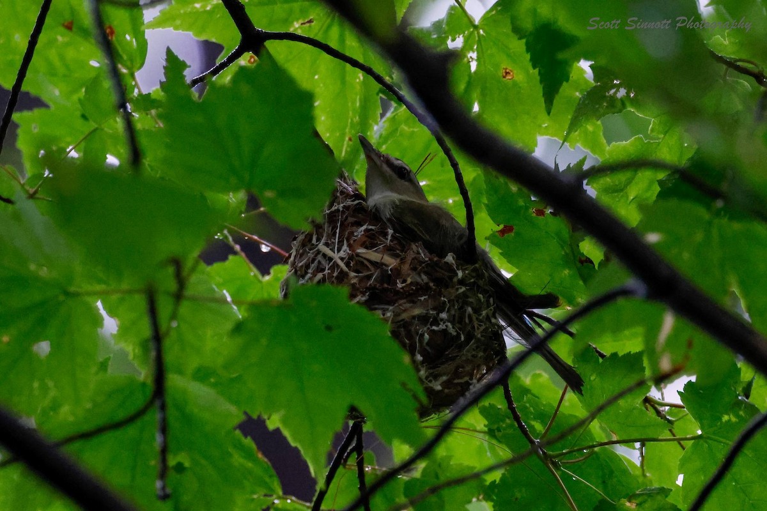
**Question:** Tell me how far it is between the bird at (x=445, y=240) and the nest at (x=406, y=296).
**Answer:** 6.4 centimeters

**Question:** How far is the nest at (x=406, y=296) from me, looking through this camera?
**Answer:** 28.7 centimeters

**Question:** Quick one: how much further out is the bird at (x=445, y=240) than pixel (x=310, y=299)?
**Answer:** 14.8 centimeters

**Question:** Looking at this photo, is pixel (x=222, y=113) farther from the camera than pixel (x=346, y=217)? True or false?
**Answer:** false

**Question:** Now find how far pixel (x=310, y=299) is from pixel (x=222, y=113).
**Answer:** 4.7 centimeters

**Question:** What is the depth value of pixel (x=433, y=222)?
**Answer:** 34.9 centimeters

